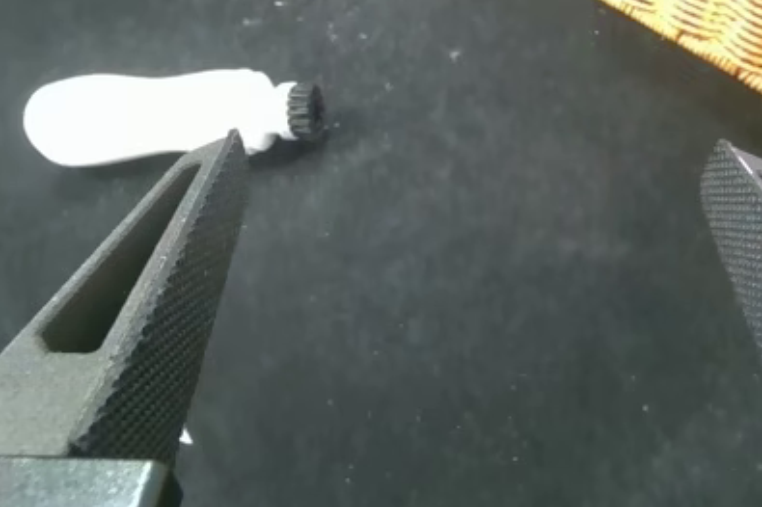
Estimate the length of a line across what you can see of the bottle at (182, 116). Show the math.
Real size: about 15.1 cm
Endpoints: (23, 121), (322, 112)
Size in pixels = sqrt((322 - 23)^2 + (121 - 112)^2) = 299 px
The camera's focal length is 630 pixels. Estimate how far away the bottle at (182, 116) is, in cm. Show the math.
Distance from the camera = focal length * real size / size in pixels = 630 * 15.1 / 299 = 31.8 cm
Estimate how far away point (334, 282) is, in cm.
27.0
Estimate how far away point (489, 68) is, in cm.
31.2
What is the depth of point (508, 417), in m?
0.229
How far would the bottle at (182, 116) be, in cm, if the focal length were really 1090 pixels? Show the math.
Distance from the camera = focal length * real size / size in pixels = 1090 * 15.1 / 299 = 55.0 cm
